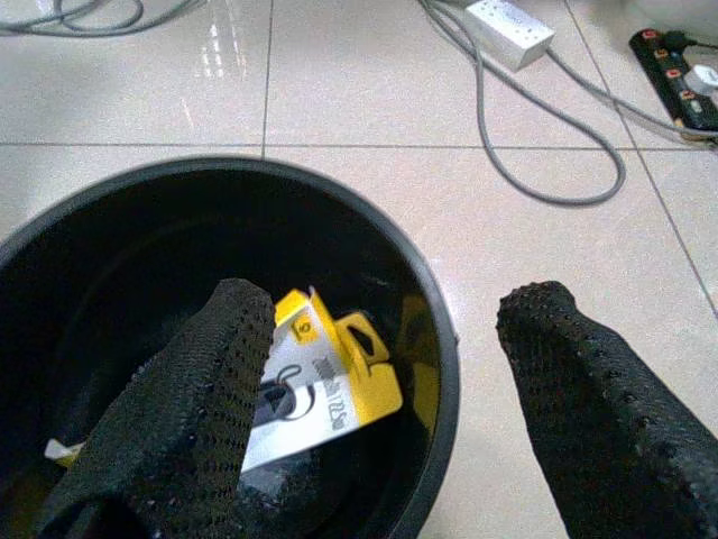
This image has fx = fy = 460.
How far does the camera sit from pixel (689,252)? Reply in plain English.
Pixel (689,252) has a depth from the camera of 58.2 centimeters.

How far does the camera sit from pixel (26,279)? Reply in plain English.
Pixel (26,279) has a depth from the camera of 25.8 centimeters.

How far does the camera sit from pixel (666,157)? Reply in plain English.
Pixel (666,157) has a depth from the camera of 66.3 centimeters.

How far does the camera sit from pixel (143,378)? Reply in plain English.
Pixel (143,378) has a depth from the camera of 6.8 centimeters.

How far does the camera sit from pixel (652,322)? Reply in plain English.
Pixel (652,322) has a depth from the camera of 52.5 centimeters.

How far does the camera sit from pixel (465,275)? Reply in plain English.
Pixel (465,275) has a depth from the camera of 53.7 centimeters.

